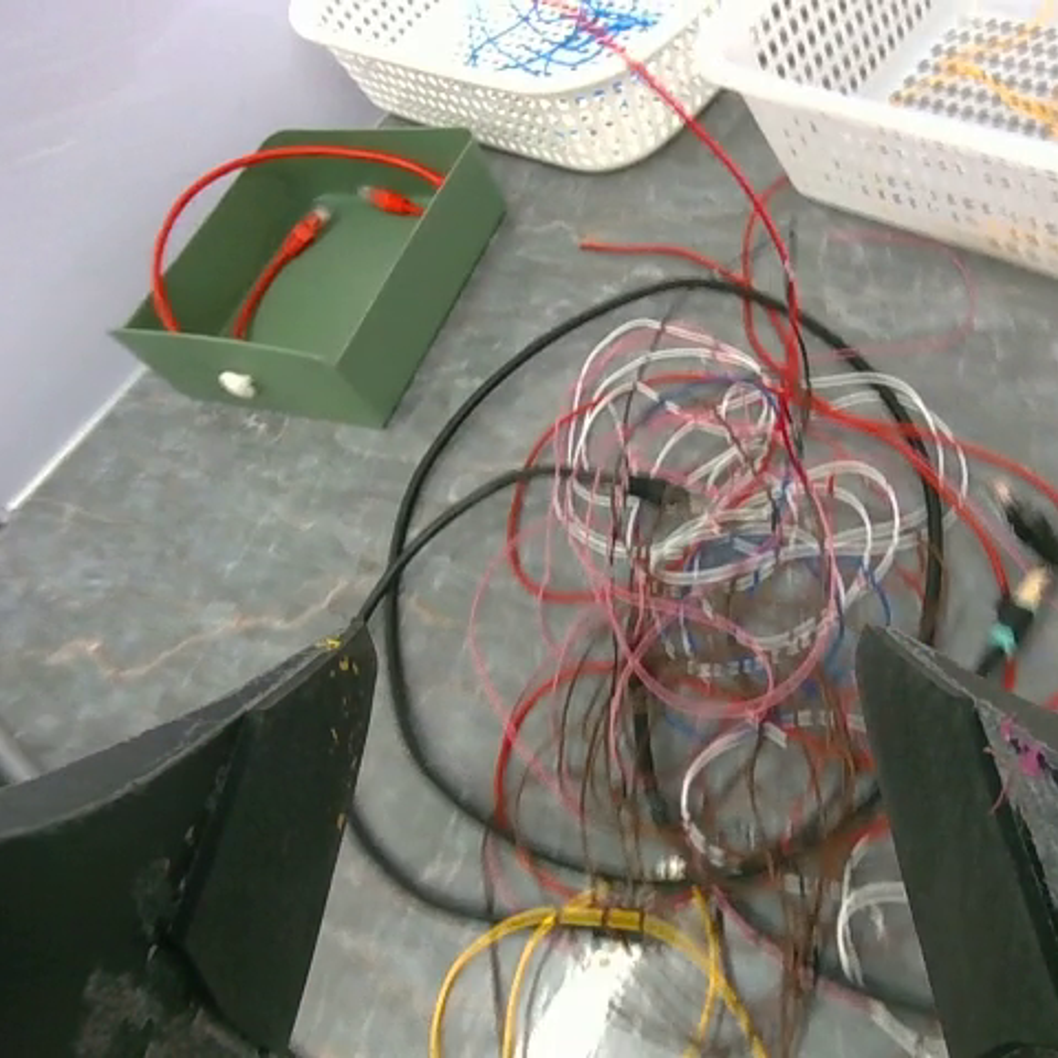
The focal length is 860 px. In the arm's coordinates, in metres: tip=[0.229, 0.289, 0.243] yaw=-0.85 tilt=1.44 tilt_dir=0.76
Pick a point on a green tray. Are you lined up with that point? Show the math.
Green tray: at (389, 314)
Where the gripper would land, going straight down: (783, 882)
Gap right in the picture ≈ -0.189 m
Gap up in the picture ≈ 0.309 m
Picture right, in the arm's axes = (cos(yaw), sin(yaw)) = (cos(-0.85), sin(-0.85)) = (0.660, -0.751)
Picture up, in the arm's axes = (-sin(yaw), cos(yaw)) = (0.751, 0.660)
Move = gap right × picture right + gap up × picture up = -0.189 × (0.660, -0.751) + 0.309 × (0.751, 0.660) = (0.107, 0.346) m
New position = tip + move = (0.229, 0.289) + (0.107, 0.346) = (0.336, 0.635) m
Distance to move = √(0.107² + 0.346²) = 0.362 m
Lined up (within 0.02 m)? 0.362 ≥ 0.02, so no
